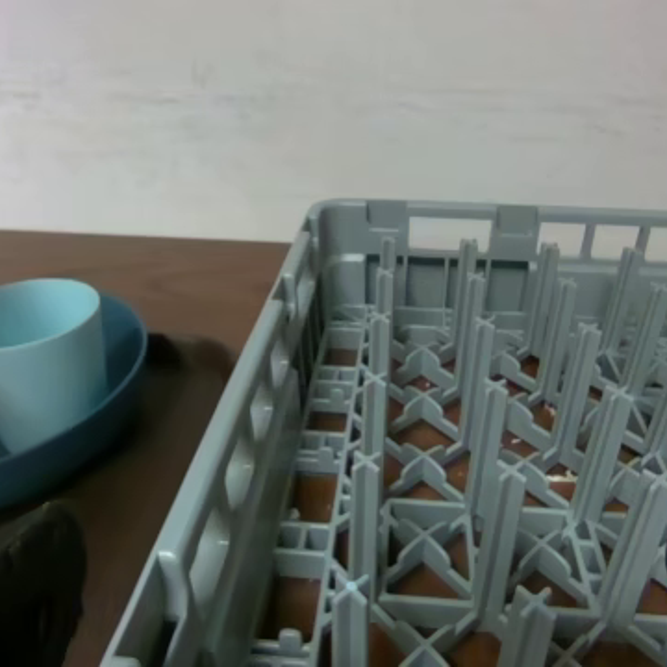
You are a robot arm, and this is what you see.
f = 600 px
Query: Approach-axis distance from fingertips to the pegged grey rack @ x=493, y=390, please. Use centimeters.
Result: 15.7 cm
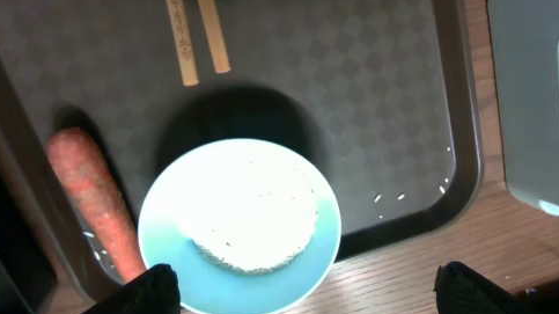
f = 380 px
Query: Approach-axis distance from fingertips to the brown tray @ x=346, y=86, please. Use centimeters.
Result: 18.0 cm
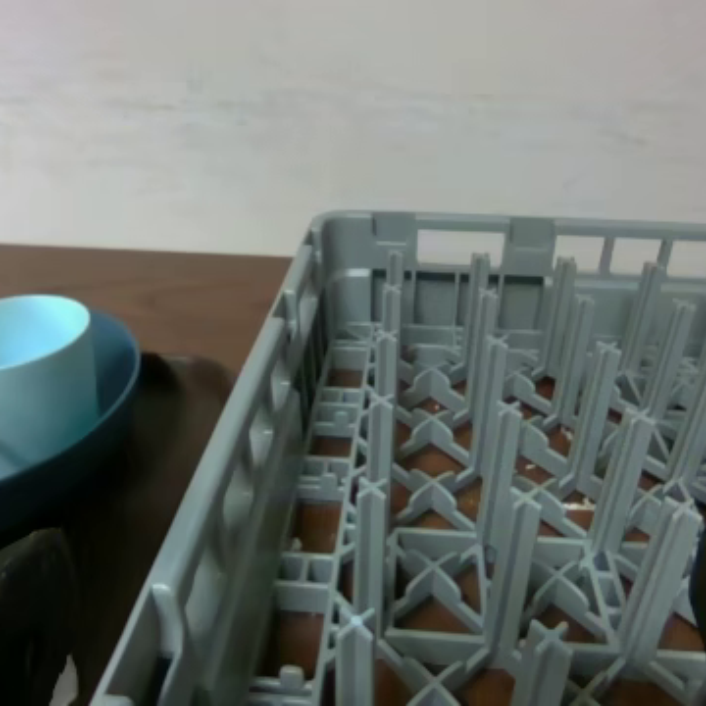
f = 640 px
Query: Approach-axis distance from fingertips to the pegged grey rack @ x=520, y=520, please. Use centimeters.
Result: 10.6 cm
